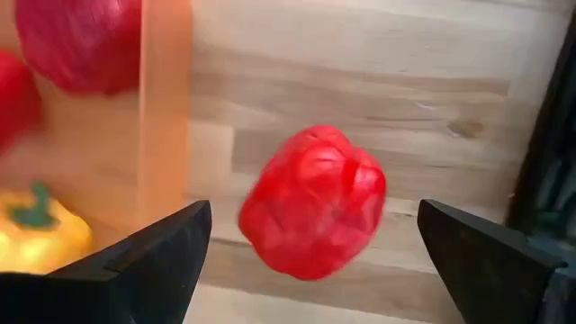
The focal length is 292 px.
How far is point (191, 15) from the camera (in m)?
0.192
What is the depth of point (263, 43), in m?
0.194
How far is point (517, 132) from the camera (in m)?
0.196
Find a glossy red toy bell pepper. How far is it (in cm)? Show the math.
Location: (313, 202)
Opposite edges: (267, 265), (360, 148)
Size in pixels = √((360 - 267)² + (265 - 148)²) = 149 px
Actual size ≈ 7.9 cm
Distance from the camera = focal length × actual size / size in pixels = 292 × 7.9 / 149 = 15.5 cm
